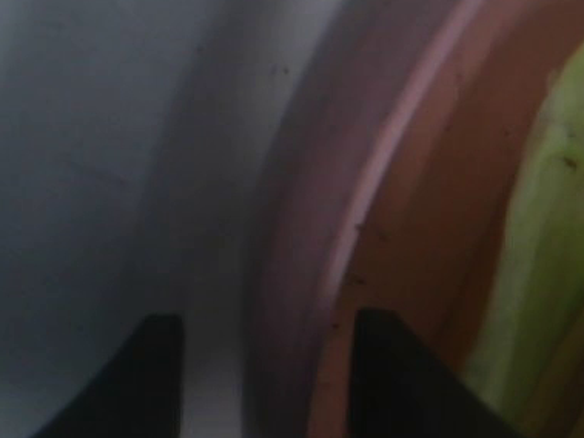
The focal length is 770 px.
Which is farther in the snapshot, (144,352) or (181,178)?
(181,178)

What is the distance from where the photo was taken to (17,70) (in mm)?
103

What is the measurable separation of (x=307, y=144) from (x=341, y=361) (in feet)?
0.123

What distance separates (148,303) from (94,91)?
0.036 m

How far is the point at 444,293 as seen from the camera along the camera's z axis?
139 mm

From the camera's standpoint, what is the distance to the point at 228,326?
135 millimetres

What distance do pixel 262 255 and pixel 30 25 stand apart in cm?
5.4

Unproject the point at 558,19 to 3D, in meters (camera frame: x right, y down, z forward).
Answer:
(0.048, -0.036, 0.139)

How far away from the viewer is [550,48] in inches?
5.50

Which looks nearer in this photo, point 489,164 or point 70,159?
point 70,159

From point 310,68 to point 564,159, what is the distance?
47 mm

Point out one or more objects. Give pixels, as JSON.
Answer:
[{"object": "pink plate", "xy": [301, 290]}]

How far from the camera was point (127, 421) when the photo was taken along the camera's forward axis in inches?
3.37

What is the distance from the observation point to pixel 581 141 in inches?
5.39

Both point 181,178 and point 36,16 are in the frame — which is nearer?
point 36,16

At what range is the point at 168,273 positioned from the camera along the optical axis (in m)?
0.127

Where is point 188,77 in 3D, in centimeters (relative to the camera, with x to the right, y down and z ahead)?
(-1.6, -2.2, 11.7)

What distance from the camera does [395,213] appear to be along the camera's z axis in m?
0.131
